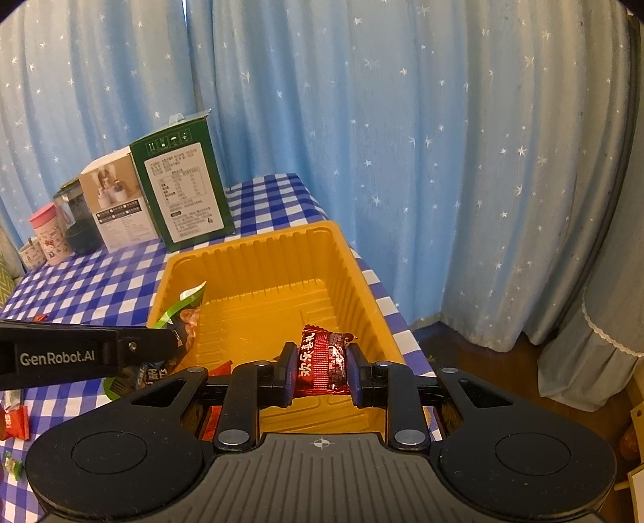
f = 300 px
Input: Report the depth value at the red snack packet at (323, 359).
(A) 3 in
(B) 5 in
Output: (B) 5 in
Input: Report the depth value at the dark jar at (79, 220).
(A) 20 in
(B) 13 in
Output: (A) 20 in
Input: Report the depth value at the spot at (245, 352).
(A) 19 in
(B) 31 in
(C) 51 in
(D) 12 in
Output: (D) 12 in
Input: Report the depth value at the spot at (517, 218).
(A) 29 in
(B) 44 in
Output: (A) 29 in
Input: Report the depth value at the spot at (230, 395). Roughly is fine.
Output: 3 in
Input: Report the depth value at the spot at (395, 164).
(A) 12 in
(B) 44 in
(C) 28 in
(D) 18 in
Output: (C) 28 in
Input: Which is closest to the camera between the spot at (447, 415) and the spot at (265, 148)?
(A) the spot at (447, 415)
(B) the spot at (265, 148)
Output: (A) the spot at (447, 415)
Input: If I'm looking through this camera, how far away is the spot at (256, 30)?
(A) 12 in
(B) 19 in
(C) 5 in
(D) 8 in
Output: (B) 19 in
